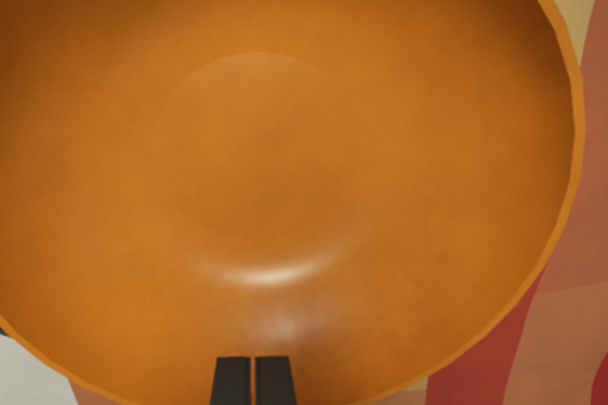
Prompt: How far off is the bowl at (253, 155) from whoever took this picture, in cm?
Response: 19.1 cm

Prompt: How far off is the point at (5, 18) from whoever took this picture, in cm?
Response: 13.3 cm

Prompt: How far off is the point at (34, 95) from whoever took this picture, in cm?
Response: 15.9 cm

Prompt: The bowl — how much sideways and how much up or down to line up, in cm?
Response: right by 0.1 cm, up by 1.3 cm

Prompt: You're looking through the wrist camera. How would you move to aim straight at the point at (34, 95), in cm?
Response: left by 6.6 cm, up by 4.2 cm

